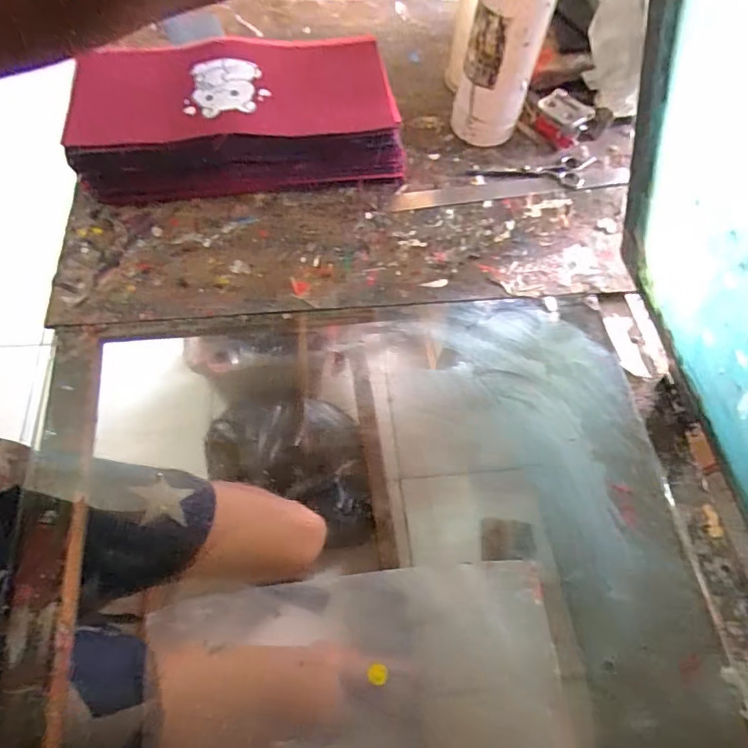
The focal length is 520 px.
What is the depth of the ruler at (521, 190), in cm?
65.1
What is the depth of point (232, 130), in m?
0.571
